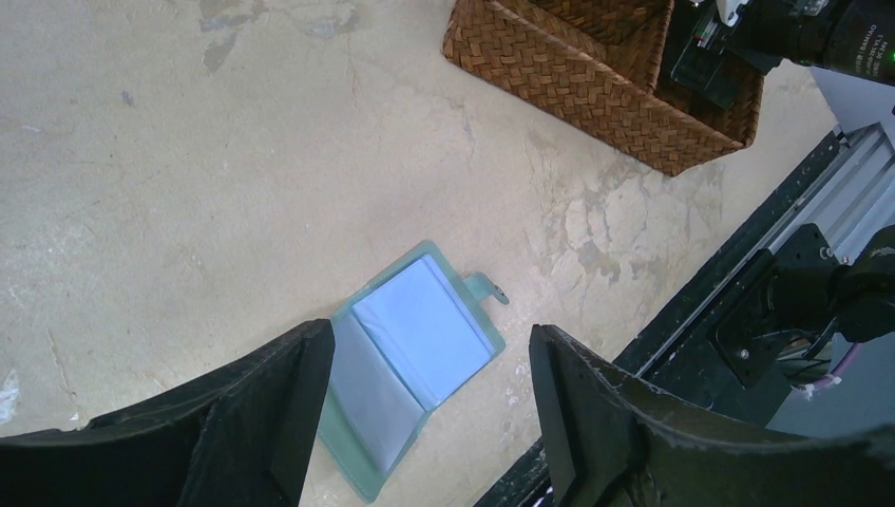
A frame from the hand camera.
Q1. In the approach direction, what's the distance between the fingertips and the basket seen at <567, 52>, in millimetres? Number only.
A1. 240

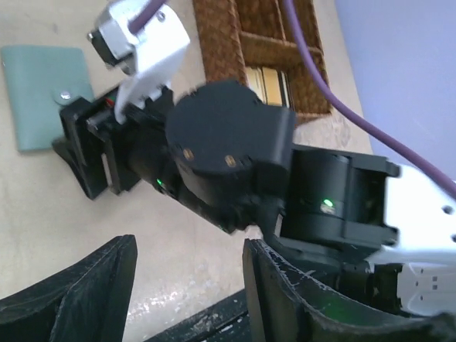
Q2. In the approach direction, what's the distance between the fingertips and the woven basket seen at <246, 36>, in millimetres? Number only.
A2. 385

